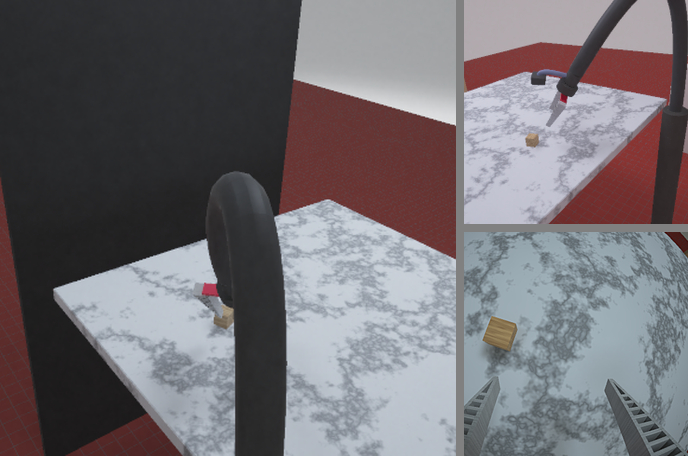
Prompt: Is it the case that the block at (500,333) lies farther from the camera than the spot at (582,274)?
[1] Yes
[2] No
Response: 2

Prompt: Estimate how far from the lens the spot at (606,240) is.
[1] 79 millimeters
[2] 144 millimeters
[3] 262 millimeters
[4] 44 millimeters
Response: 3

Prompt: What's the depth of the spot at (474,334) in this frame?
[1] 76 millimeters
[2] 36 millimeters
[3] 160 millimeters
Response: 3

